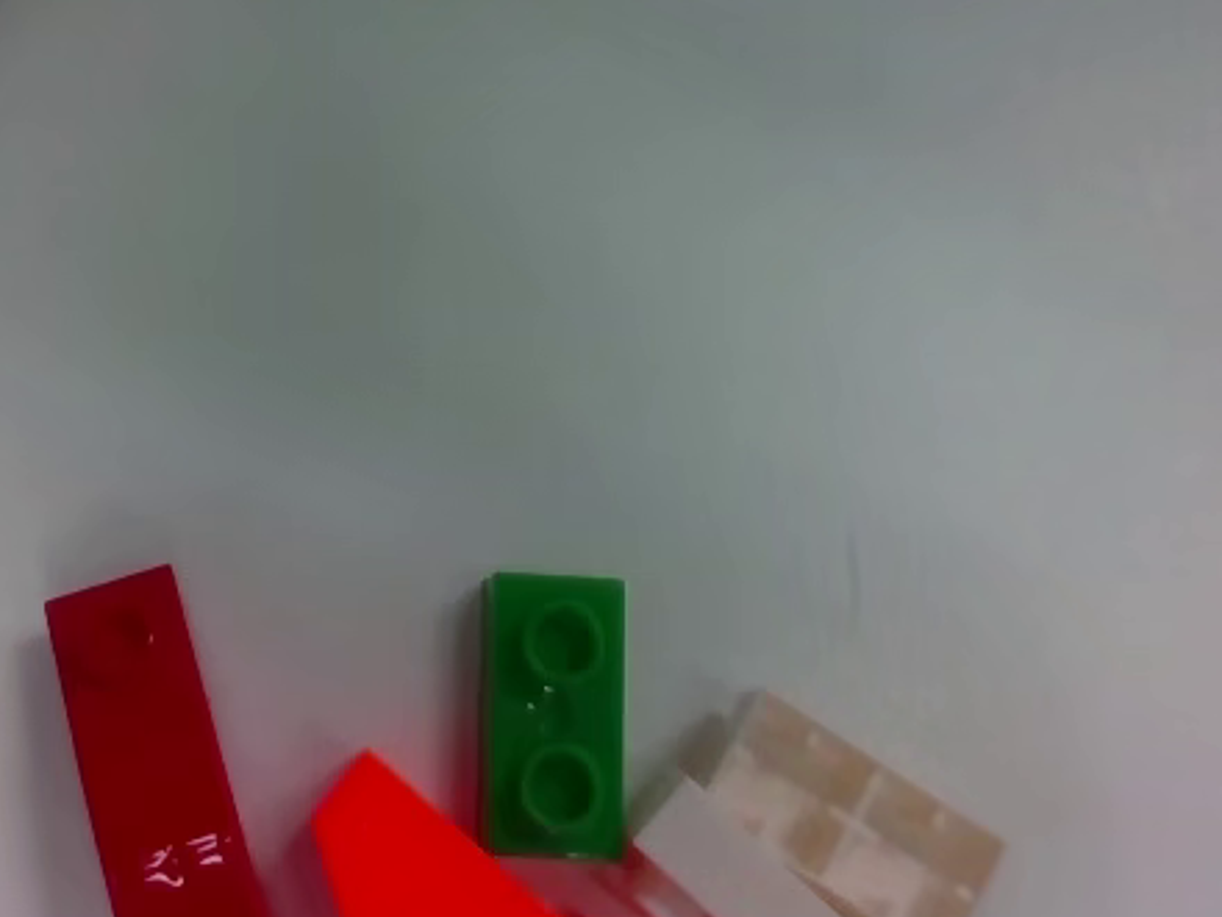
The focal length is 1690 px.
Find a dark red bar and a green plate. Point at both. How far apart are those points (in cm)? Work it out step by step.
Dark red bar: pixel (159, 765), depth ≈ 18.4 cm
Green plate: pixel (556, 709), depth ≈ 19.0 cm
Offset in the image plane ≈ 4.4 cm
Depth offset = 19.0 − 18.4 = 0.6 cm
Distance = √(offset in the image plane² + depth offset²) = √(4.4² + 0.6²) = 4.4 cm
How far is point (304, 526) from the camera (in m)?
0.20
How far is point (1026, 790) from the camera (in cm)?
19.9
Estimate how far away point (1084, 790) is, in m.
0.20
